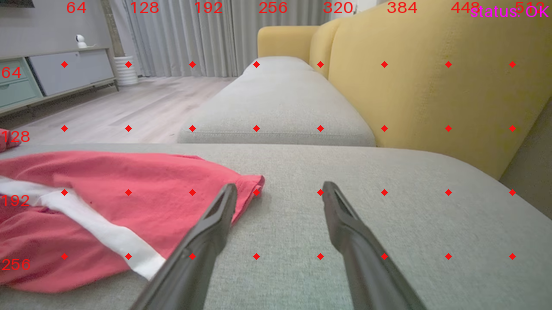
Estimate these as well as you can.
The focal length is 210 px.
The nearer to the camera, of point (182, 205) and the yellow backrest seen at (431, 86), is point (182, 205).
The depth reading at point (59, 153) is two hundred eleven millimetres.
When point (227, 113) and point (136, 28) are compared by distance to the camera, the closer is point (227, 113).
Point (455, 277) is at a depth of one hundred sixty-seven millimetres.
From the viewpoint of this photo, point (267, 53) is two thousand six hundred three millimetres away.
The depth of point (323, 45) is one thousand five hundred thirty millimetres.
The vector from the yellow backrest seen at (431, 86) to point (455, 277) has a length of four hundred twenty-six millimetres.
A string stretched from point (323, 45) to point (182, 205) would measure one thousand six hundred ninety-two millimetres.
